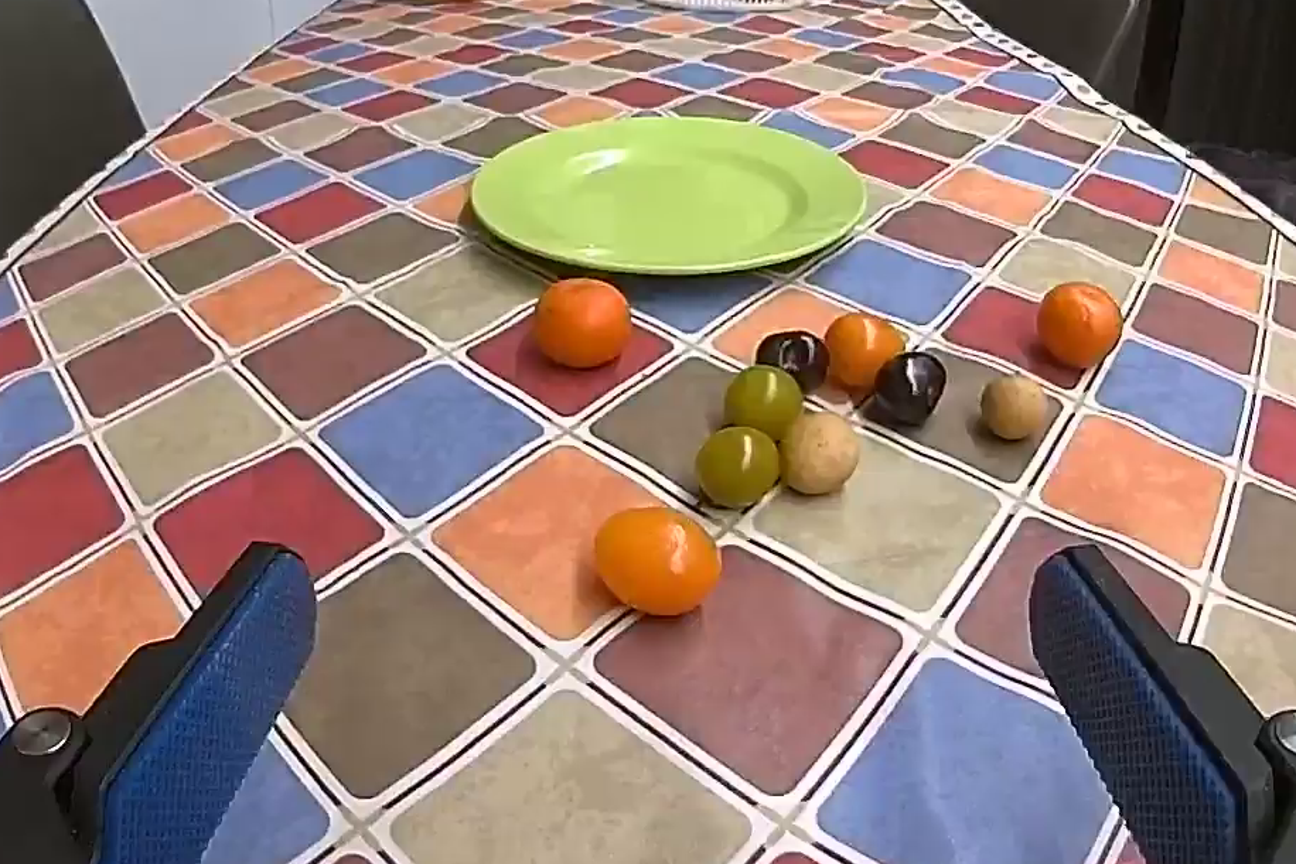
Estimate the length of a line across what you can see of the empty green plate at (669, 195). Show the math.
Actual span: about 22.2 cm
Edge pixels: (467, 191), (866, 201)
Apparent span = sqrt((866 - 467)^2 + (201 - 191)^2) = 399 px
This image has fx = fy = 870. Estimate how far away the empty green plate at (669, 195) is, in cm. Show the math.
Distance = focal length * actual span / apparent span = 870 * 22.2 / 399 = 48.4 cm
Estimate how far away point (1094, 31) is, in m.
0.81
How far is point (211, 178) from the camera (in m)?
0.56
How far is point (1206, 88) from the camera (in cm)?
201.1
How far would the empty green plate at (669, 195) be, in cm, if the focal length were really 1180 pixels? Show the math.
Distance = focal length * actual span / apparent span = 1180 * 22.2 / 399 = 65.7 cm
